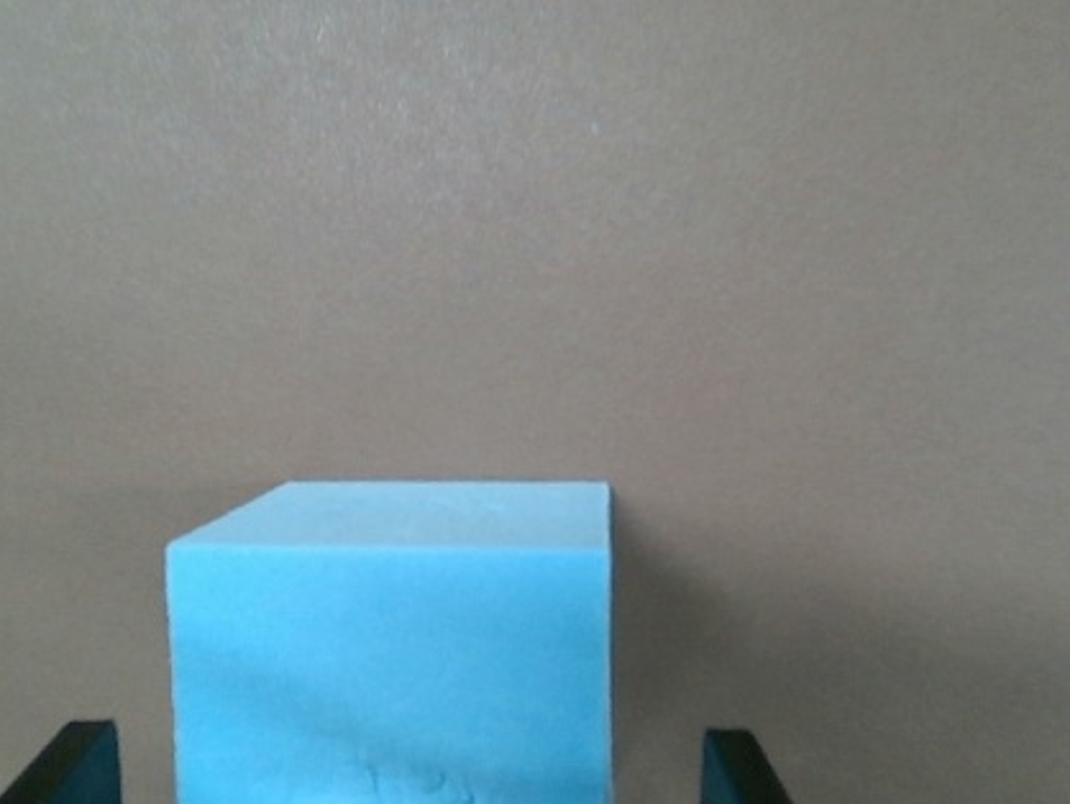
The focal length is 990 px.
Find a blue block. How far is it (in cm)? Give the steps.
Location: (390, 646)
Endpoints: (177, 737), (609, 731)
Span in the image = sqrt((609 - 177)^2 + (737 - 731)^2) = 432 px
True span ≈ 5.5 cm
Distance = focal length * true span / span in the image = 990 * 5.5 / 432 = 12.6 cm
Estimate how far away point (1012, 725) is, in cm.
18.0
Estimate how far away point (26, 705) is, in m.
0.20
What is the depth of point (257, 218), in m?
0.19
